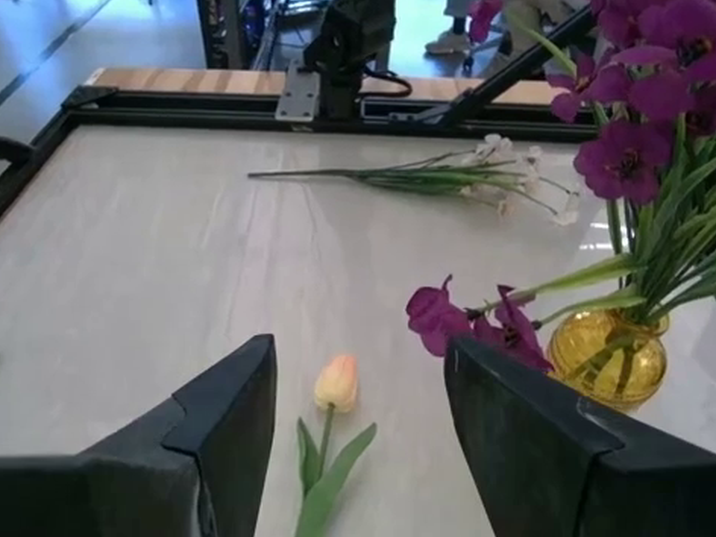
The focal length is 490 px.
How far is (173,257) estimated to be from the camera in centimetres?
47.7

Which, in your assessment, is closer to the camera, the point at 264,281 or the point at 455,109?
the point at 264,281

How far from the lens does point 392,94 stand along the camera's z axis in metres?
0.71

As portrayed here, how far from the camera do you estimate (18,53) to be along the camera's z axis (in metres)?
2.77

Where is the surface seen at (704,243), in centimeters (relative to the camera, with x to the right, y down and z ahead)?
(15.5, -1.1, 23.3)

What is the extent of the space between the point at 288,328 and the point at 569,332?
21.8cm

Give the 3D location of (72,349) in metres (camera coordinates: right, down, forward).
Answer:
(-0.239, 0.068, 0.388)

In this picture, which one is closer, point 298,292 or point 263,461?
point 263,461

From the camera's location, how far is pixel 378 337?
1.390 ft

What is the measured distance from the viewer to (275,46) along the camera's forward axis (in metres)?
2.71

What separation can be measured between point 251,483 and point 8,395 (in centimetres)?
37.7

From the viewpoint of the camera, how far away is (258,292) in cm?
45.1

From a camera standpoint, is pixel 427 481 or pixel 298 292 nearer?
pixel 427 481

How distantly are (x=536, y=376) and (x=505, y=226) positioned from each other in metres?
0.48

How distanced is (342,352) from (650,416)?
0.24 m

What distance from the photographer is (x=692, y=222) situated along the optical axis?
0.22m

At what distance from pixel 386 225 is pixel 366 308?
12.3 centimetres

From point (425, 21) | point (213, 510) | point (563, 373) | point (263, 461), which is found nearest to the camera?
point (213, 510)

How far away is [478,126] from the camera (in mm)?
671

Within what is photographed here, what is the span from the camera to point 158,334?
0.41 metres

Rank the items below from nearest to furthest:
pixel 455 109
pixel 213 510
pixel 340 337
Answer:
pixel 213 510 < pixel 340 337 < pixel 455 109

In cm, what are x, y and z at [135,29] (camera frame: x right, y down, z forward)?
(-145.7, -156.5, 309.2)

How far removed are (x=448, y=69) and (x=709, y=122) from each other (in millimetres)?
2852
